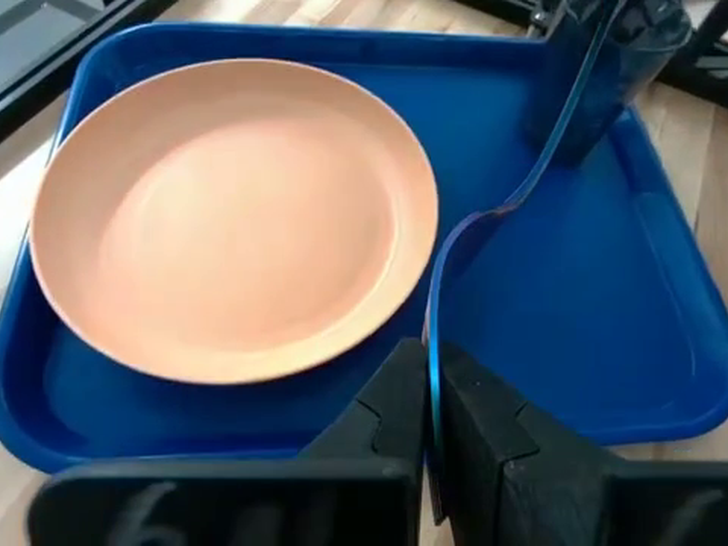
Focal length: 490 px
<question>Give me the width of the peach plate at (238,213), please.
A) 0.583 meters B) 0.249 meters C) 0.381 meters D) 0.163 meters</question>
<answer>B</answer>
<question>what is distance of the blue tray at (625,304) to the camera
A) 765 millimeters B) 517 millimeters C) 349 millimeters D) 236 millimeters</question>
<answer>C</answer>
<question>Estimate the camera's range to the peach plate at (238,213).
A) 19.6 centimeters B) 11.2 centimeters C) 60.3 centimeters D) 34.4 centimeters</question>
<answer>D</answer>
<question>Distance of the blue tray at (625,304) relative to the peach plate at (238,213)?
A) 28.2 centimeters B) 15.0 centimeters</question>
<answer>A</answer>
